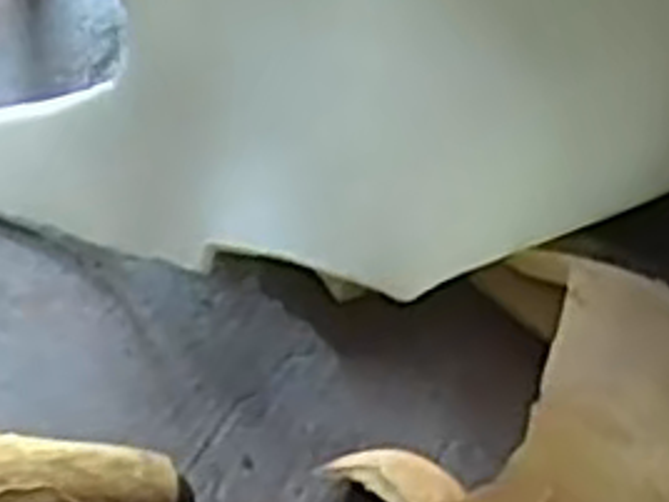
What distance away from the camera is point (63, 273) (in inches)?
31.36

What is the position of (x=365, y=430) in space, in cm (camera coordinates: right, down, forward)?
(1.6, 9.3, 74.3)

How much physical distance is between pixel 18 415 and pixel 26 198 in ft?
0.458

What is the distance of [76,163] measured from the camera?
80.1 cm

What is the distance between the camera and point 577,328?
0.679m

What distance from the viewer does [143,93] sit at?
0.784 metres

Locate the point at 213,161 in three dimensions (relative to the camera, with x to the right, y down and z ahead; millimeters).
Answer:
(-63, -47, 739)

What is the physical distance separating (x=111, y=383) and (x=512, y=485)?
219mm

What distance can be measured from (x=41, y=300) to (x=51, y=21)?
241mm

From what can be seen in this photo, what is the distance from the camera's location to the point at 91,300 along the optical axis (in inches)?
30.90

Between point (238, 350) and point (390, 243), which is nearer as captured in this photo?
point (390, 243)

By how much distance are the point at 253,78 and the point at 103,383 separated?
178 millimetres

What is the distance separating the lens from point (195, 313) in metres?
0.781

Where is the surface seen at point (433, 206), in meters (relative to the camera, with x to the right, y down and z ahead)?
(0.049, -0.023, 0.716)

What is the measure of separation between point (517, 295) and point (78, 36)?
357 millimetres

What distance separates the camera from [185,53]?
76.6 cm

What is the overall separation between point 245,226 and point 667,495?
240 mm

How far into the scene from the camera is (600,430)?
0.660 meters

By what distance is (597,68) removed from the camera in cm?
75.5
